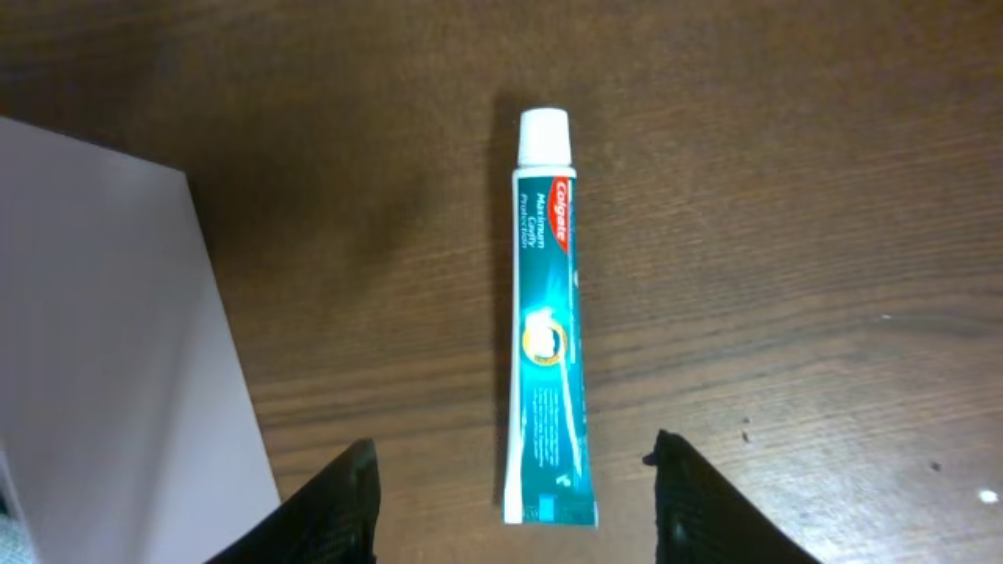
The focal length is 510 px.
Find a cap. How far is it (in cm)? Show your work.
Location: (544, 138)
Endpoints: (544, 108), (544, 165)
Span in the image = 165 − 108 = 57 px
Actual span ≈ 1.9 cm
Distance = focal length × actual span / span in the image = 510 × 1.9 / 57 = 17.0 cm
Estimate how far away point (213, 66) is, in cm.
19.1
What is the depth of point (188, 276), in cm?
17.6
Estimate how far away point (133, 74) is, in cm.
19.2
